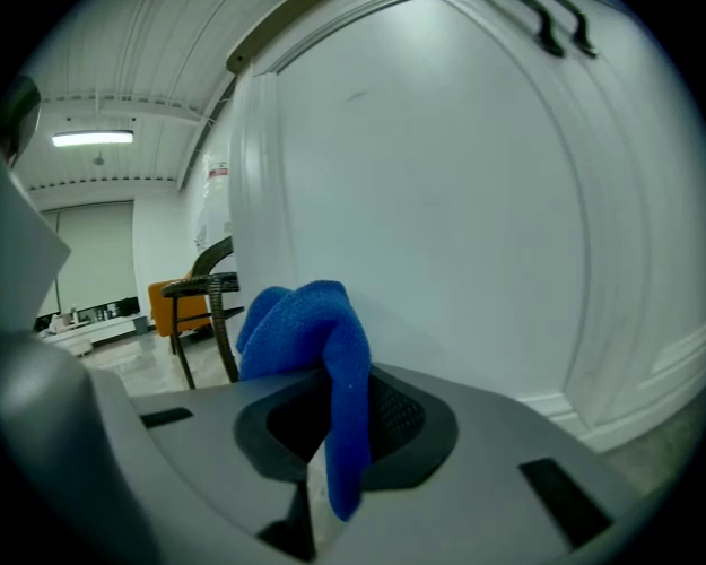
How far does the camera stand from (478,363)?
85 millimetres

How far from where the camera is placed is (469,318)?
0.085 m

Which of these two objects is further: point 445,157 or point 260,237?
point 260,237

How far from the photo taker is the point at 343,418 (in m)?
0.084

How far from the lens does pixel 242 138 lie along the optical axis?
14.6cm

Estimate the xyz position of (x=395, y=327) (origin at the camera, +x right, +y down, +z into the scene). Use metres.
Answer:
(0.028, 0.029, 0.107)

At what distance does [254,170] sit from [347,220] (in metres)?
0.128

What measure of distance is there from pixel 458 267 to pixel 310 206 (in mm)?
109

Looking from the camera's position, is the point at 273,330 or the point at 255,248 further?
the point at 255,248

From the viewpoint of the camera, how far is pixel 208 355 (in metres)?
0.866

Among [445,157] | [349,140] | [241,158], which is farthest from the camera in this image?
[241,158]

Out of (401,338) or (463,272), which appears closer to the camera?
(463,272)

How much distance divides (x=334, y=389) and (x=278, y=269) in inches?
4.33

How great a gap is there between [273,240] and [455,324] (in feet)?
0.509

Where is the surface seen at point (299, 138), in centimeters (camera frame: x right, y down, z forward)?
(-4.5, -12.1, 11.3)

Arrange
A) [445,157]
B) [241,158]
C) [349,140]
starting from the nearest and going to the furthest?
[445,157] < [349,140] < [241,158]

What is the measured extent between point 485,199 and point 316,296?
0.103 m

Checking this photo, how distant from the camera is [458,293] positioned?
0.086 metres

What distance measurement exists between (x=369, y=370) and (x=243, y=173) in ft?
0.740

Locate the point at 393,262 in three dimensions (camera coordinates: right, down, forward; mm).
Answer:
(25, -12, 100)

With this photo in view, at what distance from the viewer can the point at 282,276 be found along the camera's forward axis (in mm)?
145

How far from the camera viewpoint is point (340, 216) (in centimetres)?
11.0

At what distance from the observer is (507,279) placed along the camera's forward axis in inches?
2.82
